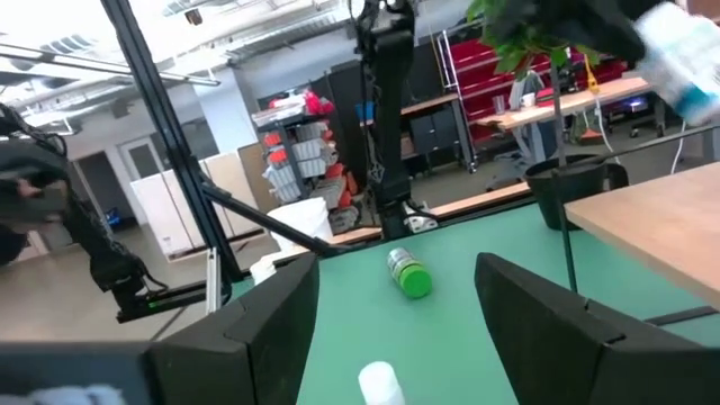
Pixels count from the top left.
To get the tool pointing straight at the green cap, which way do I go and by how much? I need it in centimetres. Format: JSON Count right and down as positive.
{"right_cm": 6.7, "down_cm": 22.7}
For alignment with the labelled white bottle near column 380, row 388, how much vertical motion in the tool frame does the gripper need? I need it in centimetres. Format: JSON Positive means down.
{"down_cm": 19.5}
How far is it, along the gripper's heading, from the fingertips to the labelled white bottle near column 380, row 388? I need it in centimetres. Format: JSON
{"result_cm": 13.4}
How far does the arm still need to advance before the fingertips are even with the green cap? I need it in centimetres. Format: JSON
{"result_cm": 34.9}
